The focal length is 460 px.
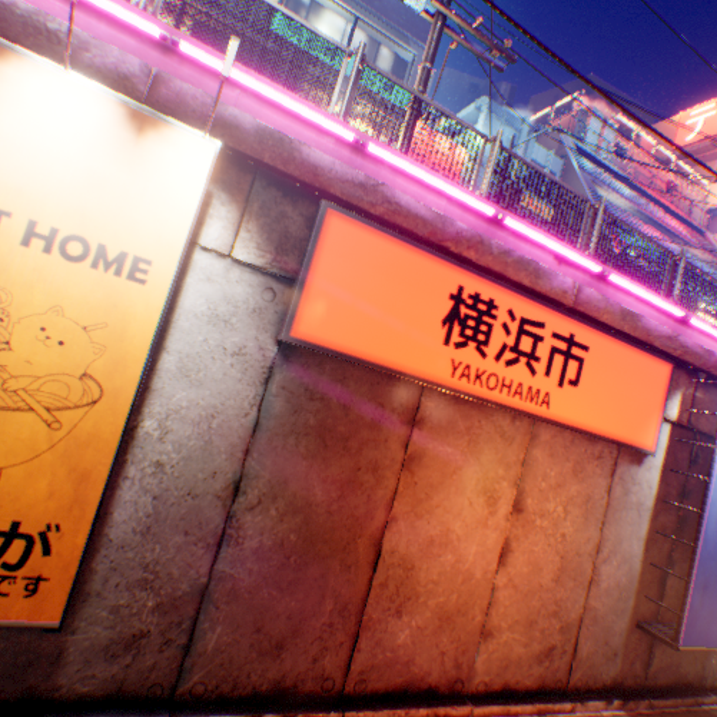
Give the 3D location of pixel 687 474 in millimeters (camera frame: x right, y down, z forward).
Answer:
(5651, 1980, 7979)

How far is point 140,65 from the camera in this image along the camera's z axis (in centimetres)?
424

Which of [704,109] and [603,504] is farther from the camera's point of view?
[704,109]

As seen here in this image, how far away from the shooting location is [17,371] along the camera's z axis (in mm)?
3596

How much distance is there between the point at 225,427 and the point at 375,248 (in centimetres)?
268

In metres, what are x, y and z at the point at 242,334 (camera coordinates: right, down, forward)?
(-1.27, -0.27, 4.99)

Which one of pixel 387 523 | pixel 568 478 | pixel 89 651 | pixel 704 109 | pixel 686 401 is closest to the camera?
pixel 89 651

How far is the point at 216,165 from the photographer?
4.73 meters

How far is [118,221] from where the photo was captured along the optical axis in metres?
3.83

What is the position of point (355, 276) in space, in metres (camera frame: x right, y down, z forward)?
(-0.04, -0.96, 5.35)

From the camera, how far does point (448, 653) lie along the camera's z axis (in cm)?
640

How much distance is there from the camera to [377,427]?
5.75 metres

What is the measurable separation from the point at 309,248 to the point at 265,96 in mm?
1910

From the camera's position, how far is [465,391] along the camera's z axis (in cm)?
611

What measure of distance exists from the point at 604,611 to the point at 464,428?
4.36 meters

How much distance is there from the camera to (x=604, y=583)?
7682 millimetres

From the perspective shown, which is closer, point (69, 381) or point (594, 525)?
point (69, 381)

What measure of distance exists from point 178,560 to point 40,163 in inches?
154

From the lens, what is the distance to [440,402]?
612 centimetres

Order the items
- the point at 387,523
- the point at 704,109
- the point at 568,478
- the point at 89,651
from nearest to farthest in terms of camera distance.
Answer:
the point at 89,651, the point at 387,523, the point at 568,478, the point at 704,109

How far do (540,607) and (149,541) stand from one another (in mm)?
5766

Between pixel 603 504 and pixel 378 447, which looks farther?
pixel 603 504

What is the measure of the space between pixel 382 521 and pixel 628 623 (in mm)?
5406
